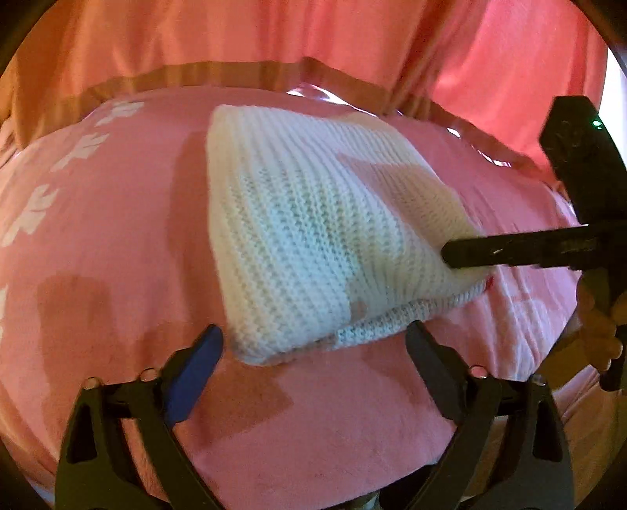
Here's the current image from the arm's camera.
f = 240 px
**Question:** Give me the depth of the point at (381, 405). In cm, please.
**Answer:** 12.7 centimetres, roughly.

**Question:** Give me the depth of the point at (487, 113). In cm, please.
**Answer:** 44.9 centimetres, roughly.

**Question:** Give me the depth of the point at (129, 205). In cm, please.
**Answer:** 17.7 centimetres, roughly.

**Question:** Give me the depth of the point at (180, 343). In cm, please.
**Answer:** 12.5 centimetres, roughly.

